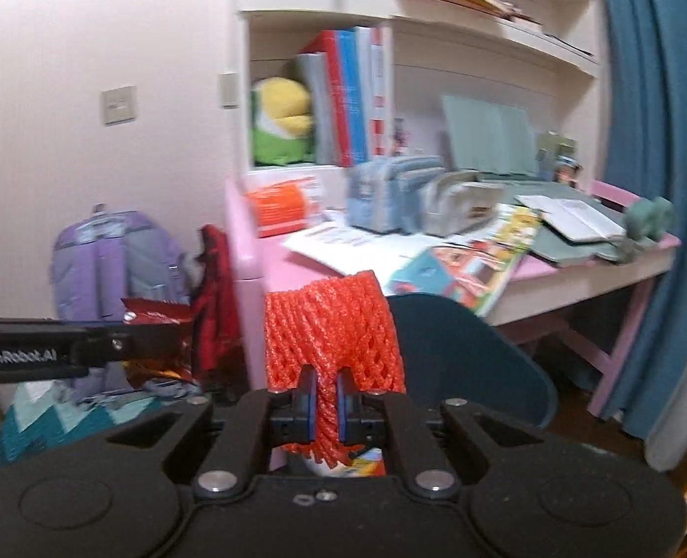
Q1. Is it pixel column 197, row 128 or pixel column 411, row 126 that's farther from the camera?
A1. Pixel column 411, row 126 is deeper.

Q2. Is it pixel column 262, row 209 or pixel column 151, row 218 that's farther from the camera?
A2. Pixel column 151, row 218 is deeper.

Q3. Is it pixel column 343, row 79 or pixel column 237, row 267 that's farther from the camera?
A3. Pixel column 343, row 79 is deeper.

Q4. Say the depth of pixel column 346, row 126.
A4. Somewhere near 0.651 meters.

